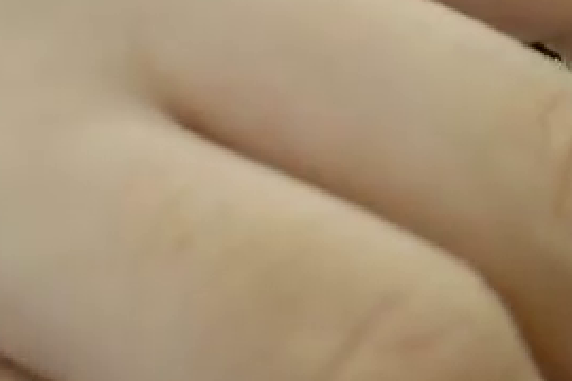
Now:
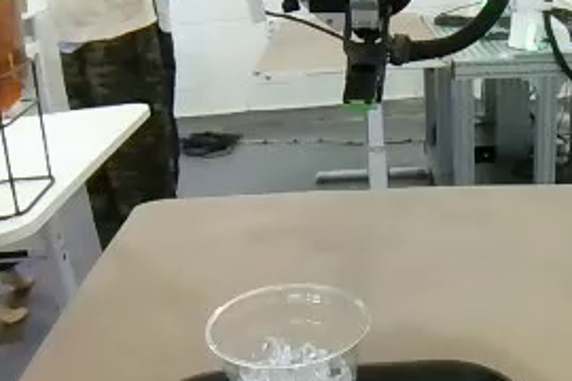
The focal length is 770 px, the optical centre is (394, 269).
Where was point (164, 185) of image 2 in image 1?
hidden
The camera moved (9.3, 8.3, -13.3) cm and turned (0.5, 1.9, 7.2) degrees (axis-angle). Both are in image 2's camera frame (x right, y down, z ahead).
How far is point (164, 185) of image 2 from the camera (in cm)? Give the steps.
In image 1: hidden, so can't triangulate
Depth ≈ 234.9 cm
